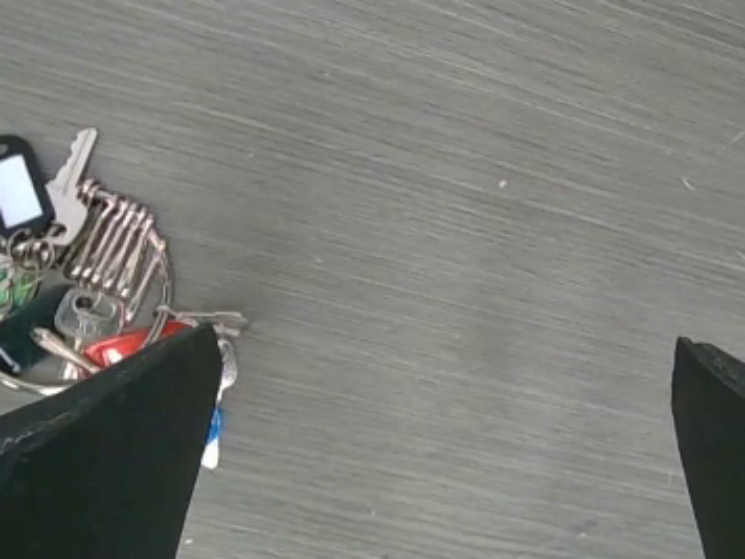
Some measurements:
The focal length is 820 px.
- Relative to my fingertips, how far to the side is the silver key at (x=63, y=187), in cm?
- Left 15 centimetres.
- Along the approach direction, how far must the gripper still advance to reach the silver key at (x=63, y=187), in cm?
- 15 centimetres.
